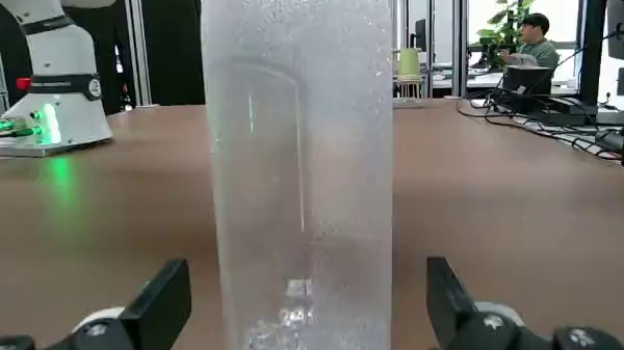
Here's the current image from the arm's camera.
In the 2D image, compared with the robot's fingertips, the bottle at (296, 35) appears higher.
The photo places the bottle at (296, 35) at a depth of 6 inches.
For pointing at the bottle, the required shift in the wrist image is up.
